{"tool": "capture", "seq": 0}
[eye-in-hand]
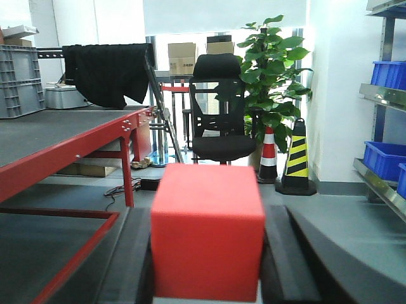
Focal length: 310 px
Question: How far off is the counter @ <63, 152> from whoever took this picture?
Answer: 1.32 m.

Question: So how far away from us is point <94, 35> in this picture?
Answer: 3.51 m.

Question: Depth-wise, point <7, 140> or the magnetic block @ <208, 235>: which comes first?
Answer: The magnetic block @ <208, 235>.

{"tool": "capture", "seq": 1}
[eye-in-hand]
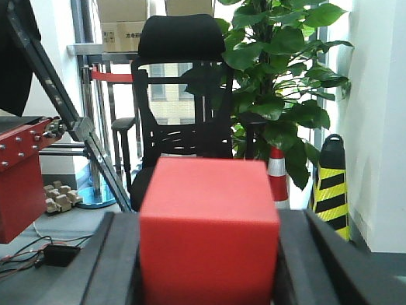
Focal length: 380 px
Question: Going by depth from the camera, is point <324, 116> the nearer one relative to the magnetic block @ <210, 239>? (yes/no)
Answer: No.

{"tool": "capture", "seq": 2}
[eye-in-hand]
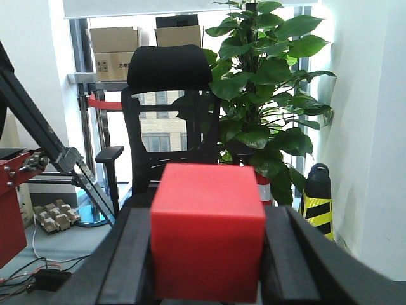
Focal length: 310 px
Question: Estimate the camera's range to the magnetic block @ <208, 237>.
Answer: 0.08 m.

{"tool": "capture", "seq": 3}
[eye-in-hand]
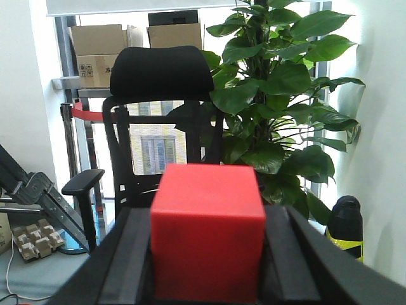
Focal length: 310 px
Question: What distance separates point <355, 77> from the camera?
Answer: 1.46 m.

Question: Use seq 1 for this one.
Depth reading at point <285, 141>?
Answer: 1.88 m.

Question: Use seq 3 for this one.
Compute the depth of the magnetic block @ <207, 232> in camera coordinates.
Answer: 0.08 m.

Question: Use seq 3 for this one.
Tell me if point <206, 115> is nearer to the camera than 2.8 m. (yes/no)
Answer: Yes.

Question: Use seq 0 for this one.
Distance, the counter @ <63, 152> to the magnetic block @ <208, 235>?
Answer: 1.36 m.

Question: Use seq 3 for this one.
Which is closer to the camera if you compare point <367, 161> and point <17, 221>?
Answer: Point <367, 161>.

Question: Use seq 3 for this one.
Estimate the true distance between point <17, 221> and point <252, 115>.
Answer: 1.87 m.

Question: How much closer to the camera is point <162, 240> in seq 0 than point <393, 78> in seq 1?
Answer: 1.42 m.

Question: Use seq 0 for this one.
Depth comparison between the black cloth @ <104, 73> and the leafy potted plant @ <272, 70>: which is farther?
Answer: The leafy potted plant.

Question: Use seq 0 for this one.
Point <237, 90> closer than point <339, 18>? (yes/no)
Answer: No.

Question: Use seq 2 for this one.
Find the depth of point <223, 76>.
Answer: 1.65 m.

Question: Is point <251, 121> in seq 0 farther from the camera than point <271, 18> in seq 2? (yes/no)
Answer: Yes.

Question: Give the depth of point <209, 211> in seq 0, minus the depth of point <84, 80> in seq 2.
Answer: -2.25 m.

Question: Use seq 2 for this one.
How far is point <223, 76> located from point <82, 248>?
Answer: 1.36 m.

